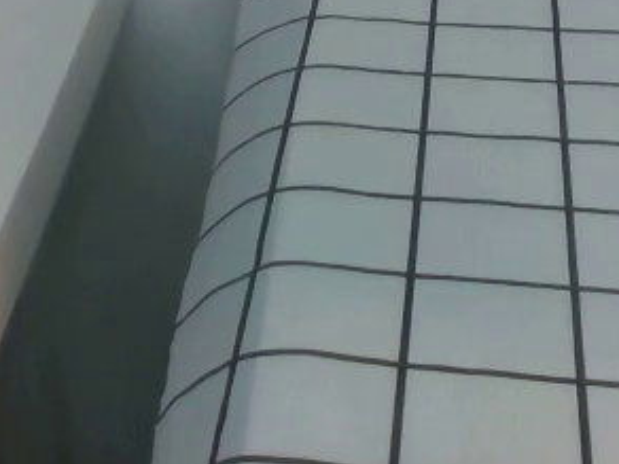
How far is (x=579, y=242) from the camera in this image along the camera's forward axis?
0.392 m

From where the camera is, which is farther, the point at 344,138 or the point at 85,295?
the point at 85,295

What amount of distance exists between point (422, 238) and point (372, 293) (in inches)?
1.23

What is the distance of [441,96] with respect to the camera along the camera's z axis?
1.503 ft

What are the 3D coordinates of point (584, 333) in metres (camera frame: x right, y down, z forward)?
(0.077, 0.029, 0.360)

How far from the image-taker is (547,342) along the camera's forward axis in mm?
357

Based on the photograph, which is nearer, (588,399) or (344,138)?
(588,399)

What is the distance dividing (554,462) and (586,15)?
237 millimetres

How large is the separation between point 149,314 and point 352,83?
0.263 m

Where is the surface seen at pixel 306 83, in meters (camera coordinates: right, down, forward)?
(-0.001, -0.054, 0.464)

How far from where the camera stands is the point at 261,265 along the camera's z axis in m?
0.382

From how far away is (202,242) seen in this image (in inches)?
16.25

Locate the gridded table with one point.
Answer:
(497,265)

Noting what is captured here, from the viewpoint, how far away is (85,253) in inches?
26.23

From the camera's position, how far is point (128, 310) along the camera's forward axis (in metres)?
0.685

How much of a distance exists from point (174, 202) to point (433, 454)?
34.5 cm

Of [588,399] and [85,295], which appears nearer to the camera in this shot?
[588,399]

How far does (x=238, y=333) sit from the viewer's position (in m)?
0.361
